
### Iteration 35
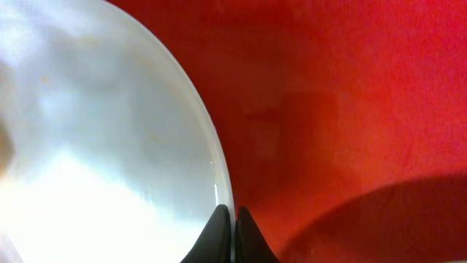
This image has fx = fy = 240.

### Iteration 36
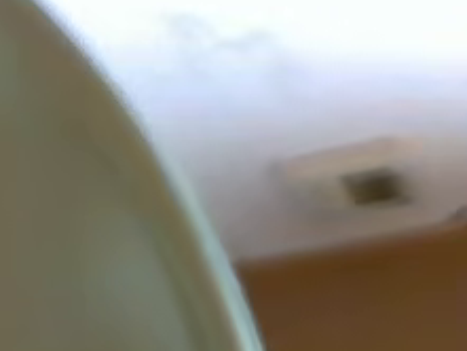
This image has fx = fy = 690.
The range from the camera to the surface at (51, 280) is 119 mm.
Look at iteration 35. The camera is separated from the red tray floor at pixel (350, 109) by 99 mm.
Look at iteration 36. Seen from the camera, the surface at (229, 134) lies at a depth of 649 mm.
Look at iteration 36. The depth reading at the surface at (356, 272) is 835 mm.
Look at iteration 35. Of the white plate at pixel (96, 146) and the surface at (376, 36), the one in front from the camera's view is the surface at (376, 36).
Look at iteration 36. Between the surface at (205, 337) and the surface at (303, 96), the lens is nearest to the surface at (205, 337).
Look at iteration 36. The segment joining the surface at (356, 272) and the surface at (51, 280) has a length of 746 mm.
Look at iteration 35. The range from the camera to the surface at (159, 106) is 116 mm.
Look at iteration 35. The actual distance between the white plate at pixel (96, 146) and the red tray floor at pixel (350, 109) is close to 128 mm.
